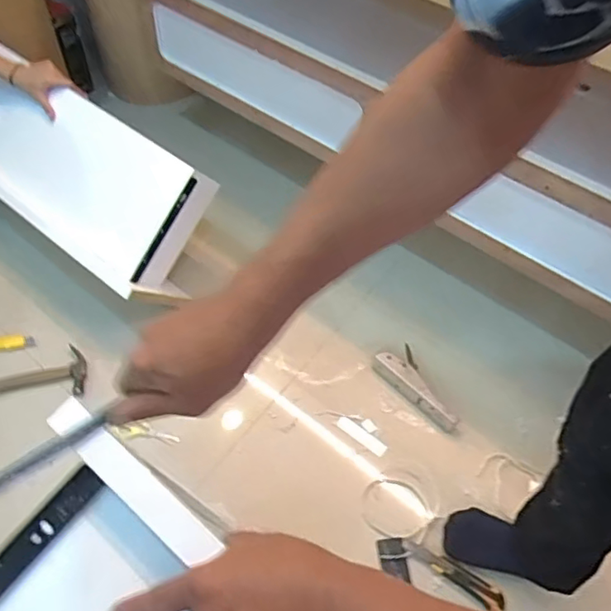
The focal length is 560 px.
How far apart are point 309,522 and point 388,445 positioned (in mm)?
218

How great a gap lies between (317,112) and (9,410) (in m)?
0.906

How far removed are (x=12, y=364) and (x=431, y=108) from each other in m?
1.110

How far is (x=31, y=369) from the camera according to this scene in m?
1.155

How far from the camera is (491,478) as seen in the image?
111.2 cm

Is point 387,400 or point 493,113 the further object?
point 387,400

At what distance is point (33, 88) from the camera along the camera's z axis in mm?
1180

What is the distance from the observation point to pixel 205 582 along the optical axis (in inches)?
13.52

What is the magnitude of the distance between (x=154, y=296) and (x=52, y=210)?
0.310 metres

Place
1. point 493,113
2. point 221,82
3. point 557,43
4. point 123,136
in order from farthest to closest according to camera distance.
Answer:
point 221,82 > point 123,136 > point 493,113 > point 557,43

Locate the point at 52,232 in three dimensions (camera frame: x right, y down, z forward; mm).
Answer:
(-544, -157, 1172)

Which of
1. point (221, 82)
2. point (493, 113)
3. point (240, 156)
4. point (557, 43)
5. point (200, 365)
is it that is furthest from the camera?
point (240, 156)

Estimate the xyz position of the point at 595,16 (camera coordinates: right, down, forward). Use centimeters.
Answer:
(13.1, -13.1, 25.6)

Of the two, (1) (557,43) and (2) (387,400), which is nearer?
(1) (557,43)

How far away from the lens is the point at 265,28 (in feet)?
3.686

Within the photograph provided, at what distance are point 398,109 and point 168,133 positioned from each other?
4.361 feet

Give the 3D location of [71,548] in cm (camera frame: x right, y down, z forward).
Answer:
(-16.4, 16.9, 39.2)

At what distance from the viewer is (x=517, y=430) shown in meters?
1.157

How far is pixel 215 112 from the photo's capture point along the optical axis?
168.3 centimetres

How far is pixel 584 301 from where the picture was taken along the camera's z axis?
108.4 cm

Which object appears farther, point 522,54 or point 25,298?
point 25,298

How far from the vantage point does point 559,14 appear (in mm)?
254

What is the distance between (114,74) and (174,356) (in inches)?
60.46
